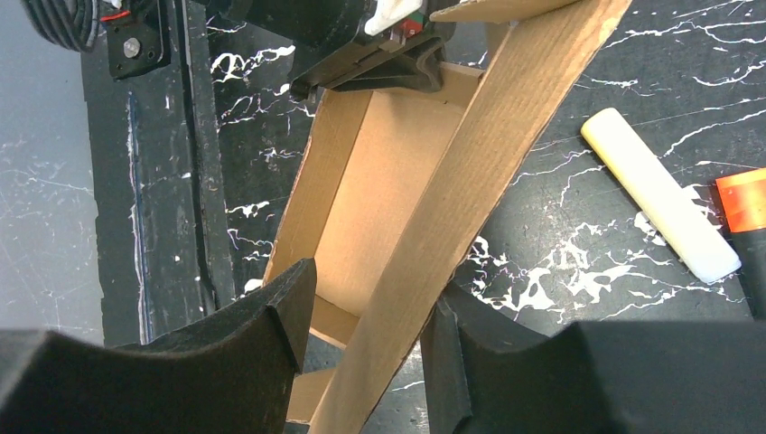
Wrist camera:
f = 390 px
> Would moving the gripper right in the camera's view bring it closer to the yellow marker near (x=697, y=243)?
Yes.
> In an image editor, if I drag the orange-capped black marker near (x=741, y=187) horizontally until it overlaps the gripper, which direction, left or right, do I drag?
Left.
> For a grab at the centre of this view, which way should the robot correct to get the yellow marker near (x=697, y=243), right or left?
Right.
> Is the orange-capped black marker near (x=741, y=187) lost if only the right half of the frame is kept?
No.
